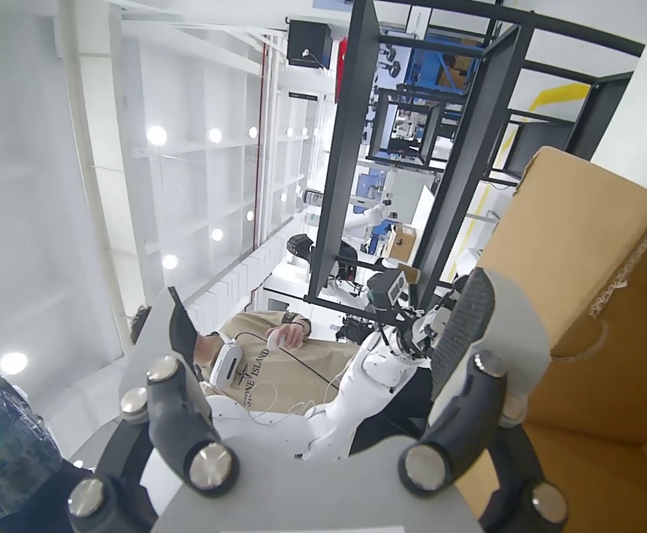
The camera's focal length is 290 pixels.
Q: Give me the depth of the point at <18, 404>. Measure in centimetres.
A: 41.8 cm
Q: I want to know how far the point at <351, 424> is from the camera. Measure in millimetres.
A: 603 mm
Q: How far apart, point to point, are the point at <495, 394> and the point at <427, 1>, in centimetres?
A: 66.9 cm
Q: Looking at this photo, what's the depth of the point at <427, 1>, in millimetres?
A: 473 mm
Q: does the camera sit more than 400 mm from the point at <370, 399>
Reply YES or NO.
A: YES
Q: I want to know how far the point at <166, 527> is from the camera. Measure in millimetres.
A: 56 mm
